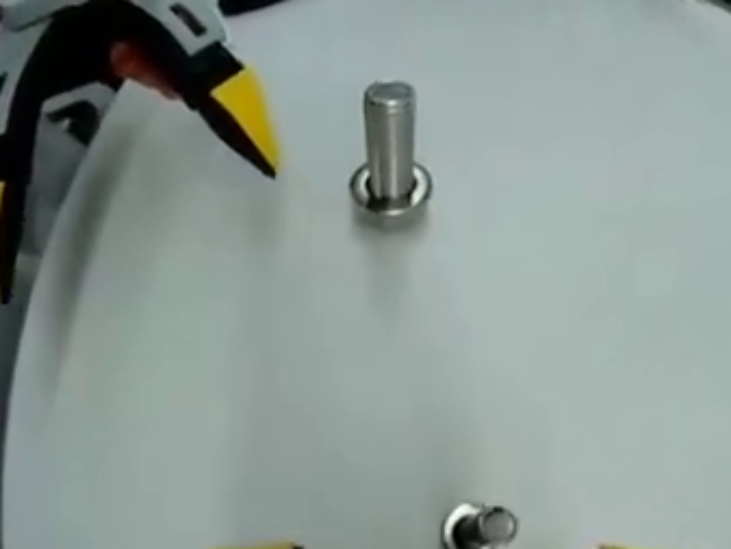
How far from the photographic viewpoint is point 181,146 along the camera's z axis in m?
0.266

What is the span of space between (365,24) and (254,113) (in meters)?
0.206

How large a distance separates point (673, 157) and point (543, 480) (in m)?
0.220

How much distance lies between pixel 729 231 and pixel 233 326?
0.267 m

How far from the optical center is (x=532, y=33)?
0.323 m

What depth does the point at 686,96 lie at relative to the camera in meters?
0.279

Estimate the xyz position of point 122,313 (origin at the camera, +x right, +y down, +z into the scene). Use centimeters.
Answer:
(-11.8, 1.4, 20.1)

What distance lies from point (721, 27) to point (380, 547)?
0.648 metres

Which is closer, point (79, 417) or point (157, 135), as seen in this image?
point (79, 417)

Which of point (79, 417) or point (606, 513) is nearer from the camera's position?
point (606, 513)

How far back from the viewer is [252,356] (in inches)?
7.16

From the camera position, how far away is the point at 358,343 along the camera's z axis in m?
0.181

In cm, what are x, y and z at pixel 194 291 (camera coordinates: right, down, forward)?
(-7.9, 0.6, 20.3)

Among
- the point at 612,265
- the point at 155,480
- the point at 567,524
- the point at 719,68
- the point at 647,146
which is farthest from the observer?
the point at 719,68

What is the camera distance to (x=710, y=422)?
0.482ft

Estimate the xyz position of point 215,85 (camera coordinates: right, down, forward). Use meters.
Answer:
(-0.066, -0.083, 0.181)

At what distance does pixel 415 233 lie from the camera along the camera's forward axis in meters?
0.209

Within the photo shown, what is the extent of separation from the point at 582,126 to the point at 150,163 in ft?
0.864

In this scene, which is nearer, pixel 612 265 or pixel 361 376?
pixel 361 376

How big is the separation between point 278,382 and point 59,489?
0.116 metres

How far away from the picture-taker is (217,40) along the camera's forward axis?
0.186 m

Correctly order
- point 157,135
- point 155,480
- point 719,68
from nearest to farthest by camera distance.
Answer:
point 155,480
point 157,135
point 719,68

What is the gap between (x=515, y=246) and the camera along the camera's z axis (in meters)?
0.202
